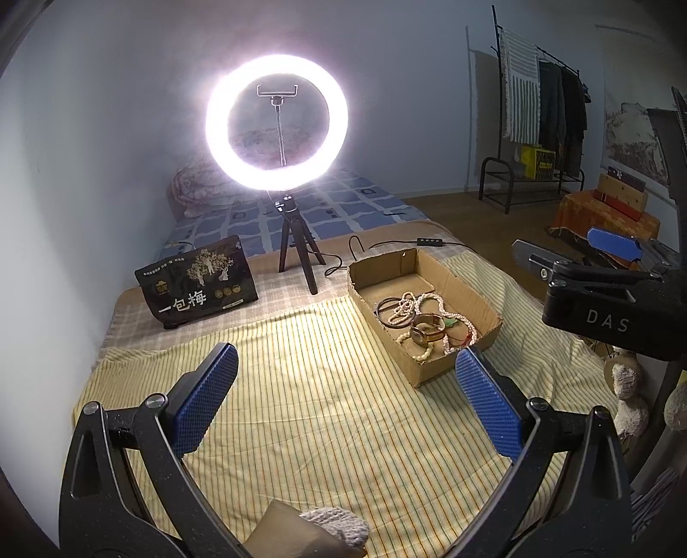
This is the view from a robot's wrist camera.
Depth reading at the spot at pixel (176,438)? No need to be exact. 57 mm
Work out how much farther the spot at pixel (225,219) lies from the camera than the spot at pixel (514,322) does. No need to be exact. 609 mm
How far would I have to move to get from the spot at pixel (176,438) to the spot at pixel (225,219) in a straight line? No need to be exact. 1102 mm
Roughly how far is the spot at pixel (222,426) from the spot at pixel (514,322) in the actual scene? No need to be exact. 523 mm
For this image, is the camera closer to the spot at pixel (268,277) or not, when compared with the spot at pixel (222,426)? No
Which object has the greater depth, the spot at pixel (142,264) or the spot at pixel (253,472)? The spot at pixel (142,264)
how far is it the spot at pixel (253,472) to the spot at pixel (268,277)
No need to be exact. 444 mm
